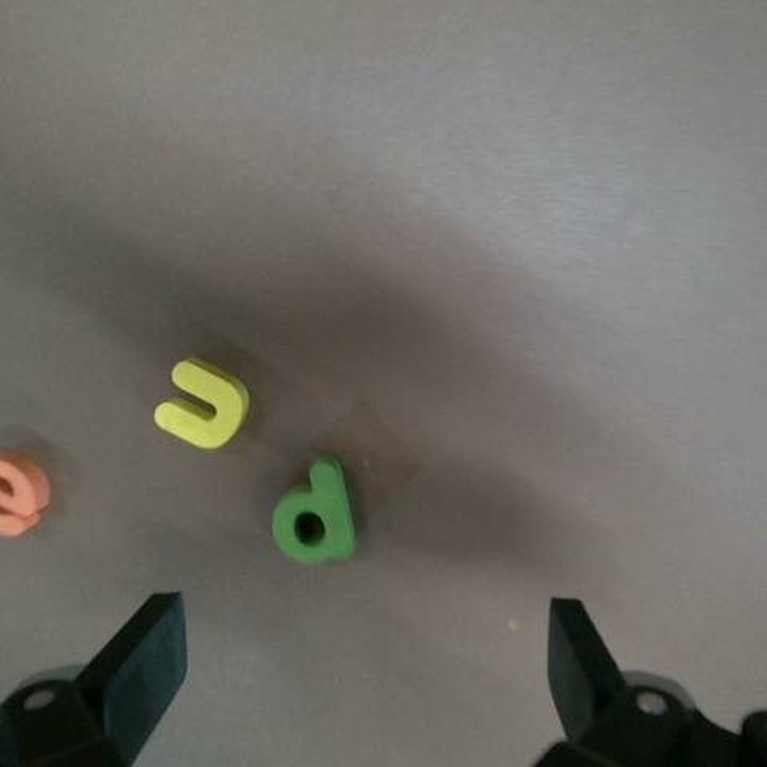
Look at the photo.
how far should the hand go to the side and up or down to be in front of the green b-shape at (x=315, y=531)
Report lengths in centimetres.
2.1 cm left, 0.8 cm up
